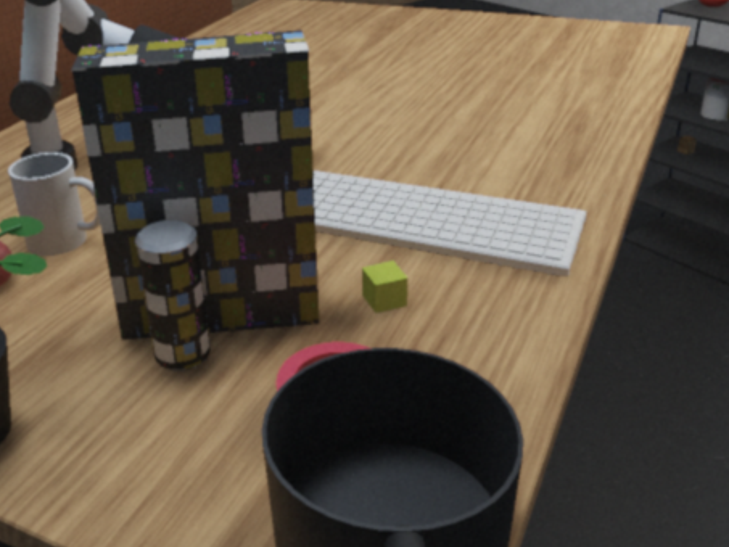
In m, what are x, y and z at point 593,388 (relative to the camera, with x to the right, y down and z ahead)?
(0.496, 0.250, 1.910)

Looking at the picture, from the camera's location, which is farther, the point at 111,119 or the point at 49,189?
the point at 49,189

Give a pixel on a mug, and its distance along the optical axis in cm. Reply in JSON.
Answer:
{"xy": [52, 201], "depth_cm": 89.2}

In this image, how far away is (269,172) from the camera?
719 mm

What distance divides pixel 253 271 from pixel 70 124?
65.9 centimetres

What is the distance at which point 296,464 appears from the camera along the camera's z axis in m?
0.635

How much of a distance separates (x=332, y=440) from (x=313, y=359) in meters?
0.097

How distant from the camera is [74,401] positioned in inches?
28.16

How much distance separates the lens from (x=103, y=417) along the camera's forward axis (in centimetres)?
69.9

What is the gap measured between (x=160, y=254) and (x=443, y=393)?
10.08 inches

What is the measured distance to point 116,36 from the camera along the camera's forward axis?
1.069m

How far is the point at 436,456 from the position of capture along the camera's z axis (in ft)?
2.177

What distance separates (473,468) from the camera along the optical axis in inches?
25.29

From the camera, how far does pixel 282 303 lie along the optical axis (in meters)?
0.795

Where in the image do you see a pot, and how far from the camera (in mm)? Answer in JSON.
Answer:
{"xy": [393, 470], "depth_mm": 650}

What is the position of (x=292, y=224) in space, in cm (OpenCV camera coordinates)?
(-6.7, -4.5, 75.0)

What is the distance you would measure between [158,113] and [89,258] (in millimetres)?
308
